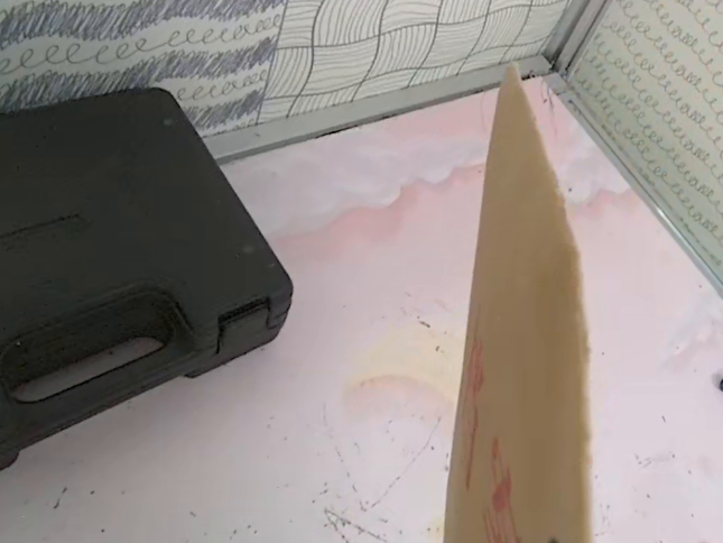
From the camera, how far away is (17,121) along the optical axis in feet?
1.791

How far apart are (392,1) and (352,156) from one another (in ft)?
0.434

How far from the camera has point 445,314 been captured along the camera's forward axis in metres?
0.627

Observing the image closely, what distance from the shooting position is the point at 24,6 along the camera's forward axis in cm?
50.1

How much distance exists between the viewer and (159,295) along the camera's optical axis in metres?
0.508

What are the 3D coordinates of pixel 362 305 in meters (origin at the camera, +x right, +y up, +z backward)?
(0.007, -0.023, -0.611)

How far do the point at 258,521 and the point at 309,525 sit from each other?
0.101ft

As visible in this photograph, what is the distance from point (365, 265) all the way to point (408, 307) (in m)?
0.048

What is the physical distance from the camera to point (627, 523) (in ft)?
1.841

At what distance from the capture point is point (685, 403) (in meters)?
0.634

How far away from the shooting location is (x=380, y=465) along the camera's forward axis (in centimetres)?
54.7

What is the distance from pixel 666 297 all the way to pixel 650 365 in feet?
0.275

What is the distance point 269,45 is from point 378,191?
0.143 meters

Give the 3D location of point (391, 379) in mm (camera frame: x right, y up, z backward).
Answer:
(28, -74, -584)

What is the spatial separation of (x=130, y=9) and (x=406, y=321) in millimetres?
279

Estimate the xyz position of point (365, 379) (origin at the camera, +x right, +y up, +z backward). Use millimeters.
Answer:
(9, -72, -579)

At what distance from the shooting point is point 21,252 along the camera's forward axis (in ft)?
1.634

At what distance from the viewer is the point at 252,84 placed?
25.87 inches
